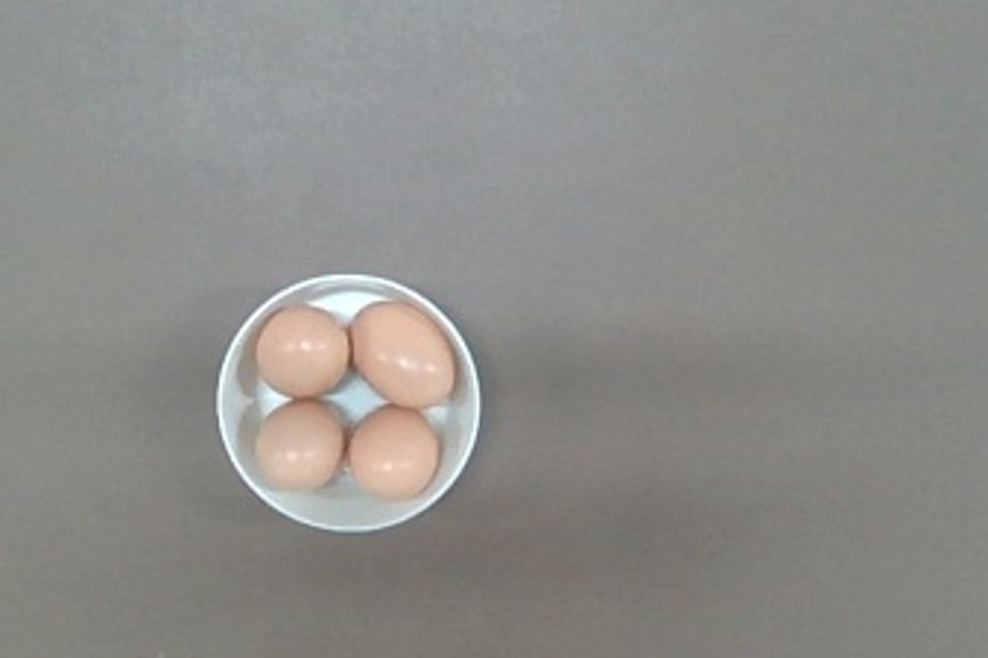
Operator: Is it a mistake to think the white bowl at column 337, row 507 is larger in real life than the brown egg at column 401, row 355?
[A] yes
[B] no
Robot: B
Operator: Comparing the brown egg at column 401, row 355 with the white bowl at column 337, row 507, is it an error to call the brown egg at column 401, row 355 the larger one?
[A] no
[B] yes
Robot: B
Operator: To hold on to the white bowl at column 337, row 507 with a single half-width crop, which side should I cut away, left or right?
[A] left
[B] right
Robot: B
